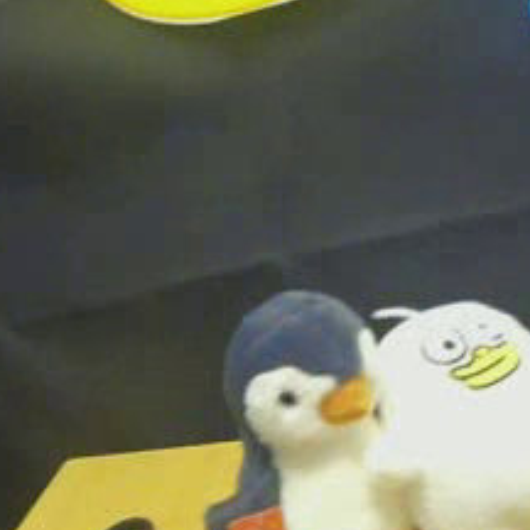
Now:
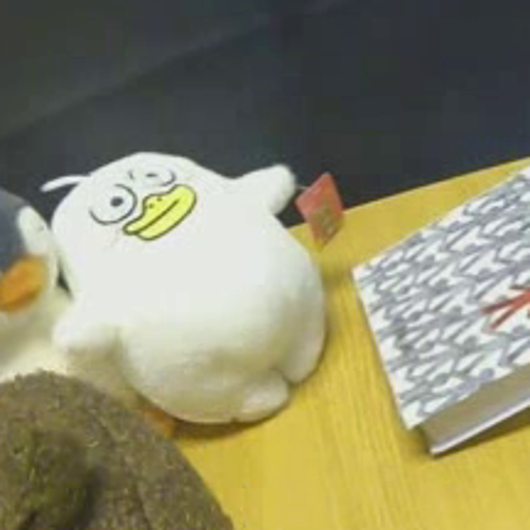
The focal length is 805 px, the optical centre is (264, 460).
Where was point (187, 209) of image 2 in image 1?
[511, 367]
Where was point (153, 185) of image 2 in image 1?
[483, 336]
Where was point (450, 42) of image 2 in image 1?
out of view
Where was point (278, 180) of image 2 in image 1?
out of view
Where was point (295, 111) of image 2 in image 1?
out of view
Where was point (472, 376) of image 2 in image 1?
out of view
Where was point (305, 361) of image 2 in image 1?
out of view
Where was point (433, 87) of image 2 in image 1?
out of view
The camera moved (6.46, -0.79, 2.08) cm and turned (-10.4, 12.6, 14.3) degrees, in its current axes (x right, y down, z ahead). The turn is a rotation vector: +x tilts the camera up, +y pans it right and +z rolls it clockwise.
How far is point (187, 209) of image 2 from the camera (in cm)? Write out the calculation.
In image 1: (511, 367)
Lens distortion: too large to triangulate
Estimated depth ≈ 46.2 cm
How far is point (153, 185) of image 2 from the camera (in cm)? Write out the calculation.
In image 1: (483, 336)
Lens distortion: too large to triangulate
Estimated depth ≈ 46.6 cm
